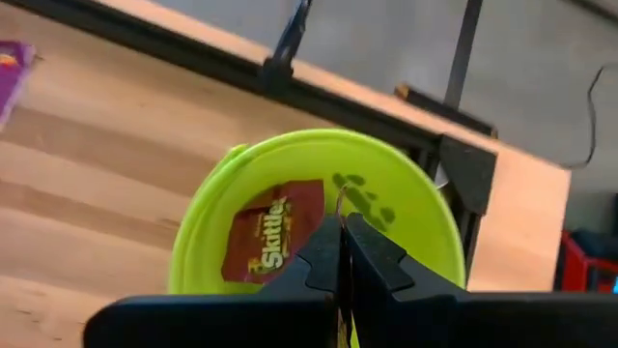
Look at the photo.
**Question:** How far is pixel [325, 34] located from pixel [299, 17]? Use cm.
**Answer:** 107 cm.

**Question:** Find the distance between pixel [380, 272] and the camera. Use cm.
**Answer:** 7 cm.

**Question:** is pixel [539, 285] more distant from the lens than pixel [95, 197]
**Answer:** Yes.

